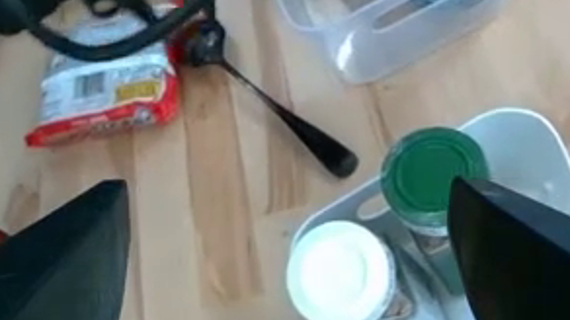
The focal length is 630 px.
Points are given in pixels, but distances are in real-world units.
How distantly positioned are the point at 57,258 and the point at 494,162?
0.283m

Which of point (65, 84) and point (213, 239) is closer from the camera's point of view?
point (213, 239)

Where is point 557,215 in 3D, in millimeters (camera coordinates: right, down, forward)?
(39, 8, 95)

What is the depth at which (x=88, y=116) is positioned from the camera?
473 mm

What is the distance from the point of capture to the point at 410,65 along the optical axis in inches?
16.64

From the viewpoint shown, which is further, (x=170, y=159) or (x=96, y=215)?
(x=170, y=159)

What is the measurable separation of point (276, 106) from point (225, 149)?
48 mm

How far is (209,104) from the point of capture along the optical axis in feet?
1.554

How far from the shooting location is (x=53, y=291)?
74 millimetres

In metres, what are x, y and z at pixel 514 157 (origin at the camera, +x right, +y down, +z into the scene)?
(0.113, -0.002, 0.322)

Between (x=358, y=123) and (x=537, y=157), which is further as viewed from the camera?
(x=358, y=123)

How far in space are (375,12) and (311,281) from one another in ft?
0.731

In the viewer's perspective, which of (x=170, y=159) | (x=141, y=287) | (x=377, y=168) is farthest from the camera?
(x=170, y=159)

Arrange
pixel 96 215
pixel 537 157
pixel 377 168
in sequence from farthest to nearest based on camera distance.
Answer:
1. pixel 377 168
2. pixel 537 157
3. pixel 96 215

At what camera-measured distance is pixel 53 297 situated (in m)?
0.075

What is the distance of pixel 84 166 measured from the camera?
0.496 meters

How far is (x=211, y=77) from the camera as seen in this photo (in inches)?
19.03

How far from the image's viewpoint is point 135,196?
466 mm

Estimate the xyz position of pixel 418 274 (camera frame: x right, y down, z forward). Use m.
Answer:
(0.065, 0.055, 0.321)

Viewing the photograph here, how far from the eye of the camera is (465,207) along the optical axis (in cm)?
11.6

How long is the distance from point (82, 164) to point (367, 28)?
0.804 feet

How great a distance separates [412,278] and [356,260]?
1.99 inches

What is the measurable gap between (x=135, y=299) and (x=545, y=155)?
0.273 meters
